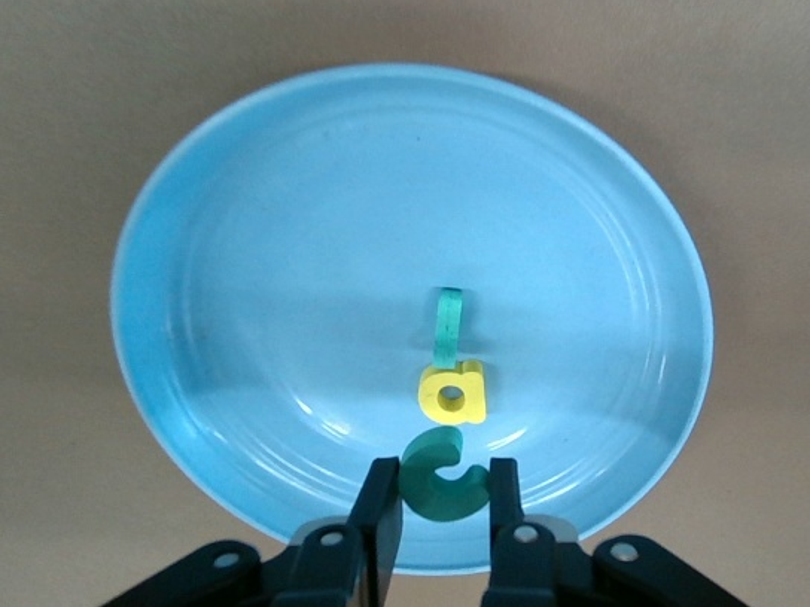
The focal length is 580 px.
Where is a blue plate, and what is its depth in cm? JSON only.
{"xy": [268, 255], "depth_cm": 20.1}
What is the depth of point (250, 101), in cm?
16.1
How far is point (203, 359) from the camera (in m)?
0.214
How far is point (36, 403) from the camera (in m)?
0.237
